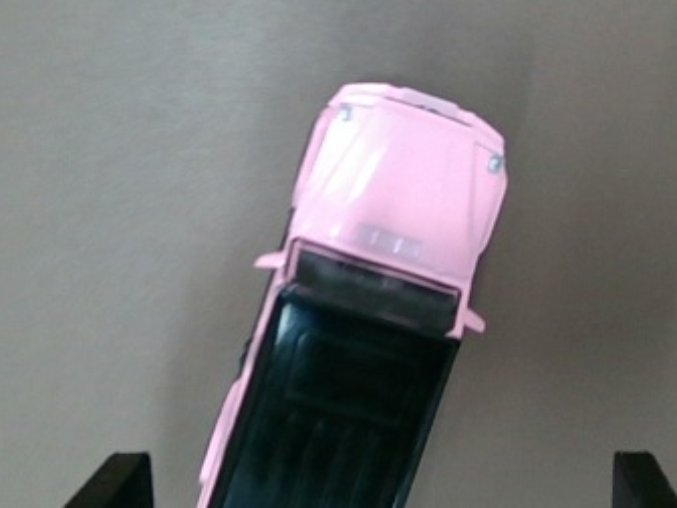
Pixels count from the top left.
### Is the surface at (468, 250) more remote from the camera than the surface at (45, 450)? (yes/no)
no

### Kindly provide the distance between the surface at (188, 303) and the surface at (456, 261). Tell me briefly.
About 0.078 m apart.

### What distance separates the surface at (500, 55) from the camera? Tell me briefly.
0.206 m, roughly.

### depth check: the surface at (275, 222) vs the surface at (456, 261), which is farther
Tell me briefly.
It's the surface at (275, 222).

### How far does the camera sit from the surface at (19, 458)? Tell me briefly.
It's 0.229 m away.

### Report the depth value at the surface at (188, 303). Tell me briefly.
About 0.220 m from the camera.

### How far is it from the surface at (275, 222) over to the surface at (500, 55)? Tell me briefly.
Best guess: 0.076 m.

